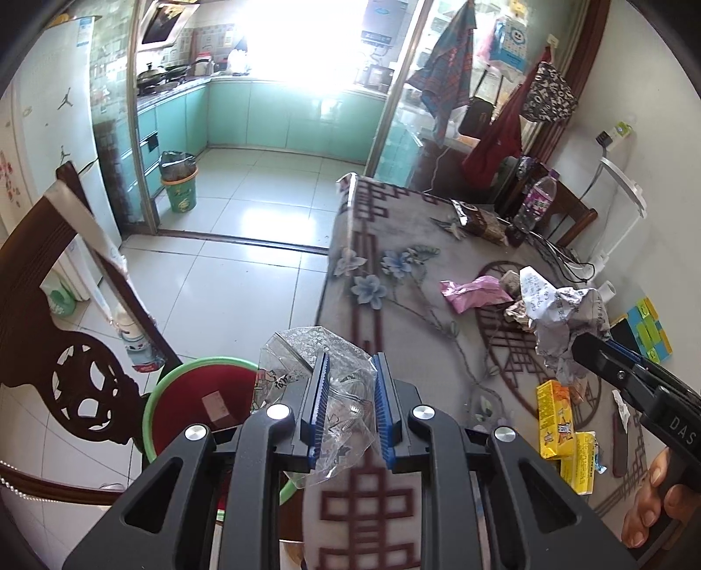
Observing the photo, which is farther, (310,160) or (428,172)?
(310,160)

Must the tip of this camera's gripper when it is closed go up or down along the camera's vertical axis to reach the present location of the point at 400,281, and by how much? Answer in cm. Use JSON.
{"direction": "up", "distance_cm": 5.8}

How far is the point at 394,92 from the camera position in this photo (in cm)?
84.3

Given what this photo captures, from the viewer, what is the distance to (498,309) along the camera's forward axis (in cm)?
46.8

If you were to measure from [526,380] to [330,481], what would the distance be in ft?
1.165

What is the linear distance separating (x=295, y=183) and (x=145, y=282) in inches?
52.67

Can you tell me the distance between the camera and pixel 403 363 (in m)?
0.350

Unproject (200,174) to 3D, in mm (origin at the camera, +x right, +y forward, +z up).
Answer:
(-1265, 1833, 1008)

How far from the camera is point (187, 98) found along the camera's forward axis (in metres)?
1.431

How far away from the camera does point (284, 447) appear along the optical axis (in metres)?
0.068

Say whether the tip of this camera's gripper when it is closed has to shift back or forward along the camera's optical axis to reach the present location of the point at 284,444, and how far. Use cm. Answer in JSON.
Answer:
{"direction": "back", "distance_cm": 6.1}

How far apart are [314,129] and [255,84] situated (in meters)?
0.738

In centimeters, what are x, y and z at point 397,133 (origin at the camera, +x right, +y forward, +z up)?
(20.1, 100.6, 70.1)

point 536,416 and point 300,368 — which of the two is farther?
point 536,416

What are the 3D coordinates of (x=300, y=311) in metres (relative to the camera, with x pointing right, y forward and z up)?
(-0.239, 1.250, -0.078)

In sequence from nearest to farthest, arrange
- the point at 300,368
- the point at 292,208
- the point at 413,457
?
1. the point at 413,457
2. the point at 300,368
3. the point at 292,208

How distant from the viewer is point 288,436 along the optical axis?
0.072 m

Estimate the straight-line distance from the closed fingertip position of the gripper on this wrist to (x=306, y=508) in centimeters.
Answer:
22.7

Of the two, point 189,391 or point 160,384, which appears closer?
point 160,384

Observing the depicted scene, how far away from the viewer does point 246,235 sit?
1.489 metres

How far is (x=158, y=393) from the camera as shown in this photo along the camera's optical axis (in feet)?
0.992

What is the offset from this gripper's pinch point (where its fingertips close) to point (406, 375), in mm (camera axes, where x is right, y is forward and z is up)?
(73, 210, -70)

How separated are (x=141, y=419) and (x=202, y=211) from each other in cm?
155.8

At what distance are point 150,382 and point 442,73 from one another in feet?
5.517

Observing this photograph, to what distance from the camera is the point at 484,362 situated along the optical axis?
381 millimetres

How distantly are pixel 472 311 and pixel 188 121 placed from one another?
2468 mm

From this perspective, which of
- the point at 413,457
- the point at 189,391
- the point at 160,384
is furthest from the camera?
the point at 189,391
